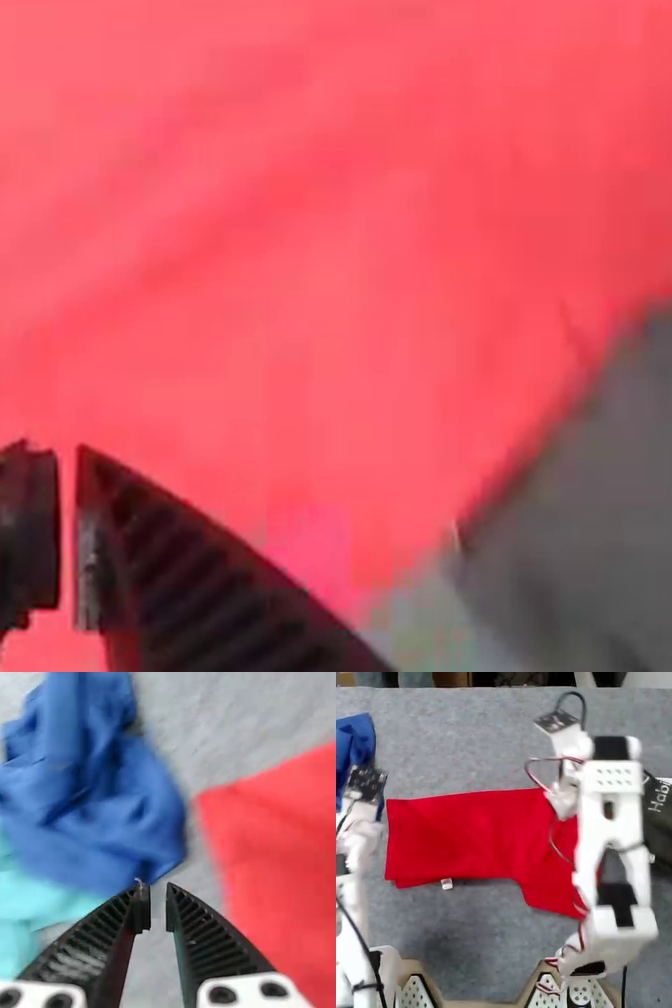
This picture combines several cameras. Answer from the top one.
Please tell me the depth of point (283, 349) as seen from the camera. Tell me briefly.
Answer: The range from the camera to point (283, 349) is 22.9 cm.
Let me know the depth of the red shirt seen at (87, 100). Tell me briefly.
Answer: The distance between the lens and the red shirt seen at (87, 100) is 20.5 cm.
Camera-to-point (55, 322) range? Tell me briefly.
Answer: Point (55, 322) sits 21.9 cm from the camera.
